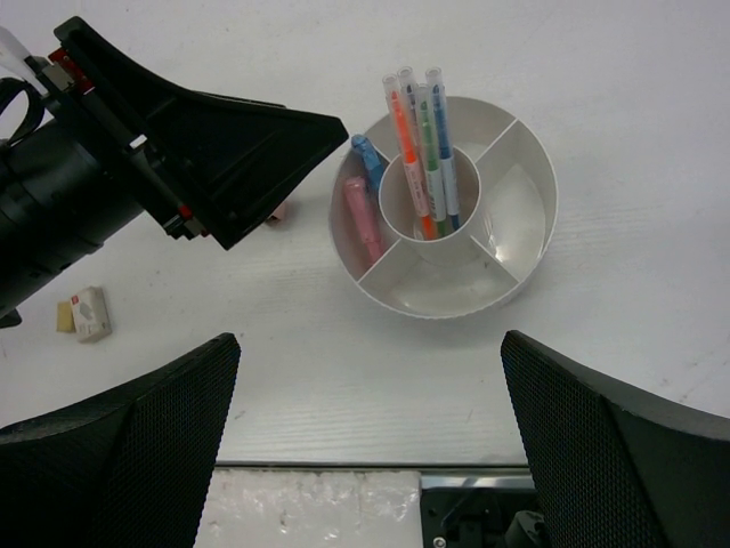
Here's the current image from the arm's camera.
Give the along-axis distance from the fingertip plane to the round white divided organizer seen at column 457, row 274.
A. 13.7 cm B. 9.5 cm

A

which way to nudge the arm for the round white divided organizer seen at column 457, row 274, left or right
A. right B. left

A

